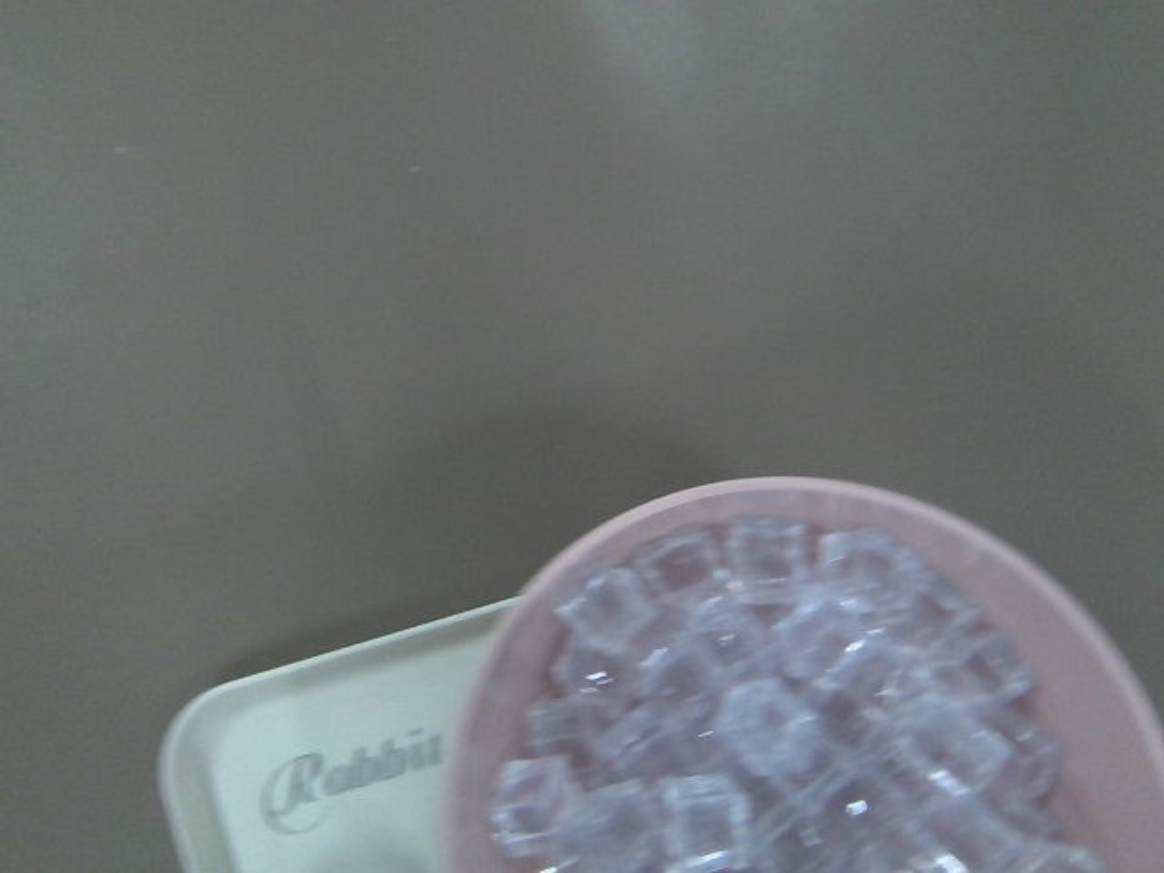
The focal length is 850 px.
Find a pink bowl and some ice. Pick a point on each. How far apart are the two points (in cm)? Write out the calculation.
Pink bowl: pixel (1088, 701), depth: about 26.0 cm
Ice: pixel (624, 601), depth: about 26.4 cm
Offset across the image: about 14.6 cm
Depth offset = 26.4 - 26.0 = 0.4 cm
Total distance = sqrt(offset across the image^2 + depth offset^2) = sqrt(14.6^2 + 0.4^2) = 14.6 cm
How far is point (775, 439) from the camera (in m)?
0.325
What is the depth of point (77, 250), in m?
0.336
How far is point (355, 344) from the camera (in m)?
0.331
